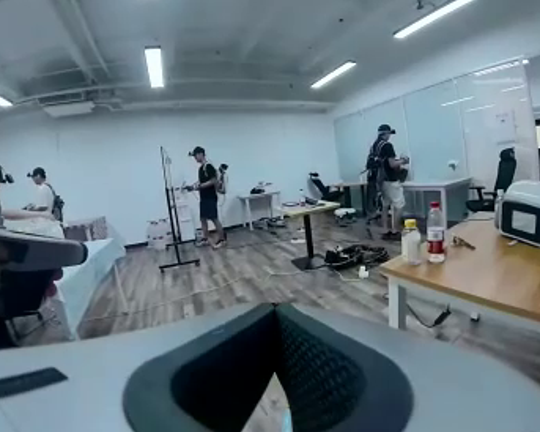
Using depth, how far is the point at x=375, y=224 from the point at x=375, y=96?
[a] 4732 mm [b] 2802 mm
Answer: b
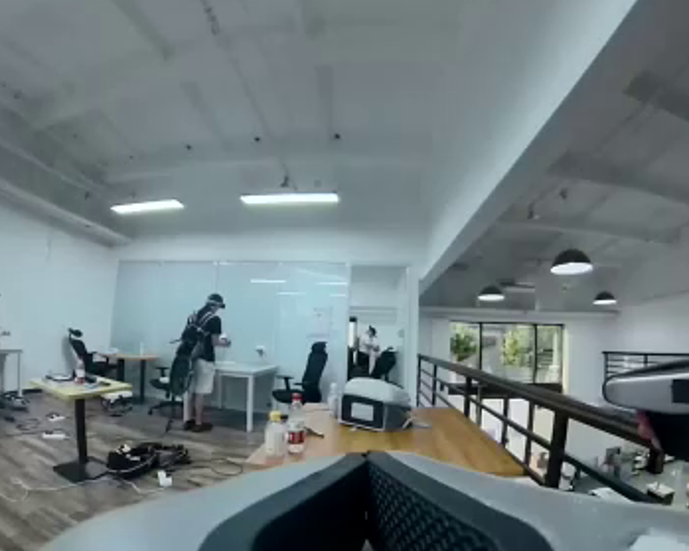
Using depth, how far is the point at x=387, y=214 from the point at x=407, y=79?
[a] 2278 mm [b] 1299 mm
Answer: a
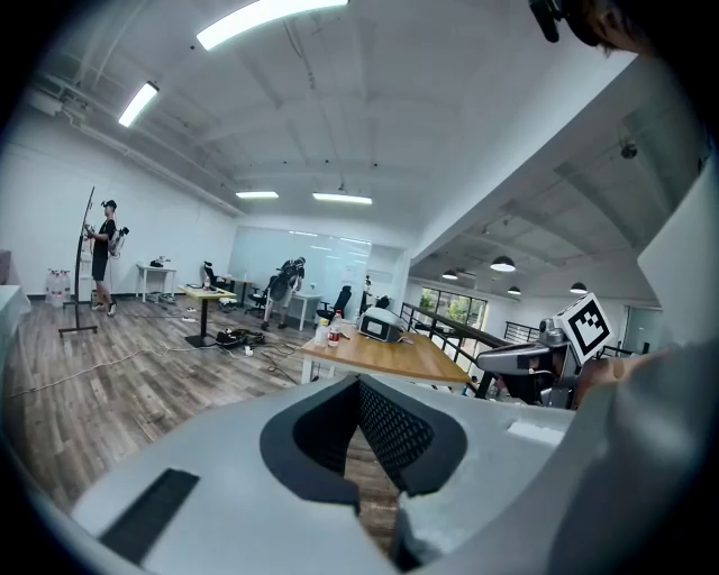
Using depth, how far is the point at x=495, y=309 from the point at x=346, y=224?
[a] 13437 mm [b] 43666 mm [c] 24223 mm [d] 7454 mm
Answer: d
